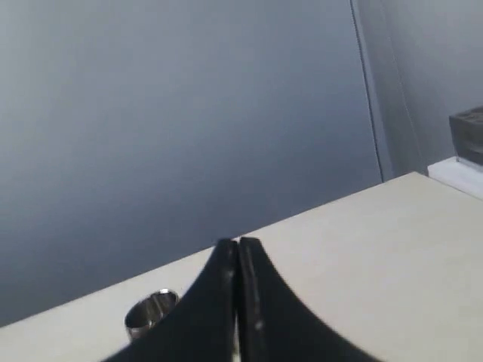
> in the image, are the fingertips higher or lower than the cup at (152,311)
In the image, the fingertips appear higher than the cup at (152,311).
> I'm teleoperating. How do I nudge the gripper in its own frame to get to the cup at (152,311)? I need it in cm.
Move 10.8cm left, 26.5cm down and 27.8cm forward.
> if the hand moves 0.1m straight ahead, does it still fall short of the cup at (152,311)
yes
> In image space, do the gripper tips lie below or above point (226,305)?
The gripper tips appear above point (226,305) in the image.
